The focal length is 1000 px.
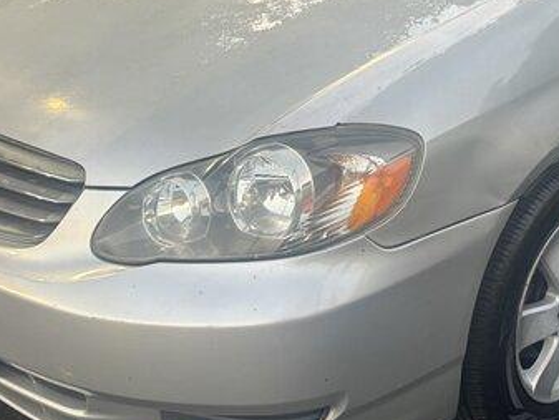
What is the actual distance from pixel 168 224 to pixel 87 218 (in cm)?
16

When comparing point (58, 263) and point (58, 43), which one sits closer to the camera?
point (58, 263)

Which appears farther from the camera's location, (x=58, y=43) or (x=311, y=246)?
(x=58, y=43)

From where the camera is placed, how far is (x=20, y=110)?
2.18 m

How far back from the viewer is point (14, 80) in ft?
7.49

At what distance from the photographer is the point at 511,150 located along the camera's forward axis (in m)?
1.98

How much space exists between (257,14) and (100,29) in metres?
0.38

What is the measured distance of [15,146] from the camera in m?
2.13

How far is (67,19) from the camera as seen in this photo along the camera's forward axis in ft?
8.20

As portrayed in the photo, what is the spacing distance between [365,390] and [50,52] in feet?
3.53

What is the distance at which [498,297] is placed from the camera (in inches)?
79.8

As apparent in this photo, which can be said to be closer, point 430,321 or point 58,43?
point 430,321

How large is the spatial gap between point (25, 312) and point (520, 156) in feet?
3.27

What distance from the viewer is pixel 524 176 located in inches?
78.9

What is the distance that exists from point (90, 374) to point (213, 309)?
0.99 ft

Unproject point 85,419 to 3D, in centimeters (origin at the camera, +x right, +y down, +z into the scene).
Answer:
(-37, 40, 204)

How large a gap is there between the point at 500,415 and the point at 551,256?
368 mm

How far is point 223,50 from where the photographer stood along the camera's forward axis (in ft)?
7.12

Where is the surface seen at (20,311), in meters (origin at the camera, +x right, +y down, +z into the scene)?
(-0.48, 0.19, 1.99)

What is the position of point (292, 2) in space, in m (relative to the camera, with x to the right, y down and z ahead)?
(0.03, -0.48, 2.31)

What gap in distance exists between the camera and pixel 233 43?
2186mm
